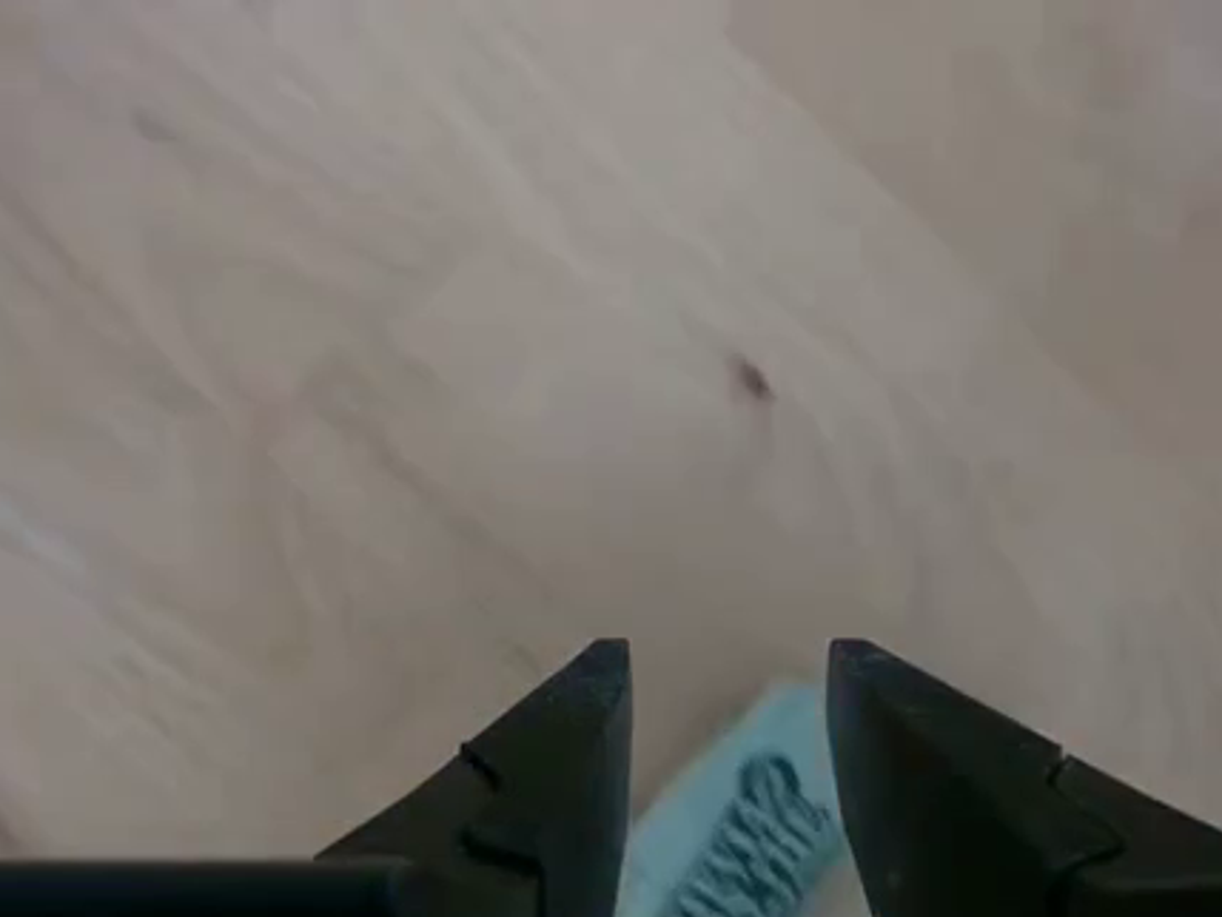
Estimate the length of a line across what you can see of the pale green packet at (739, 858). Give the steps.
Actual size ≈ 2.7 cm
Edge pixels: (645, 816), (809, 889)
Apparent size = √((809 - 645)² + (889 - 816)²) = 180 px
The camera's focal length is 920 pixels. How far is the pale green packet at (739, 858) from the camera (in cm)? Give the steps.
Depth = focal length · actual size / apparent size = 920 · 2.7 / 180 = 13.8 cm
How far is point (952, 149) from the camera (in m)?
0.139
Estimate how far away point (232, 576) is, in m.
0.139
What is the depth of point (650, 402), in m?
0.139
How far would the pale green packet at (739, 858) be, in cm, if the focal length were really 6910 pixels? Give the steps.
Depth = focal length · actual size / apparent size = 6910 · 2.7 / 180 = 103.7 cm
